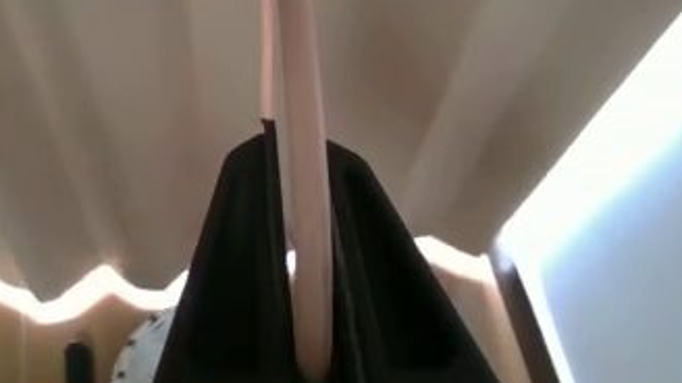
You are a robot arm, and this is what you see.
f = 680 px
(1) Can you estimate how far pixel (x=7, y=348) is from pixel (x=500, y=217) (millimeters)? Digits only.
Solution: 779
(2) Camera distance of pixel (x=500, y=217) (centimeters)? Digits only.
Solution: 108.6
